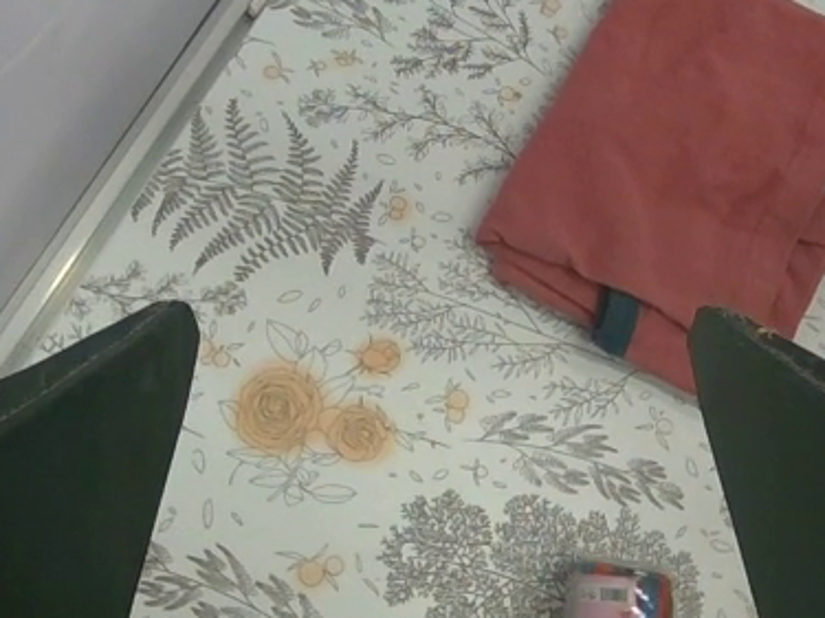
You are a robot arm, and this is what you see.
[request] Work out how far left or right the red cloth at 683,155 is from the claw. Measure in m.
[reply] 0.124 m right.
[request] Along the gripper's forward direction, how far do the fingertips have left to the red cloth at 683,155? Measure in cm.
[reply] 24.0 cm.
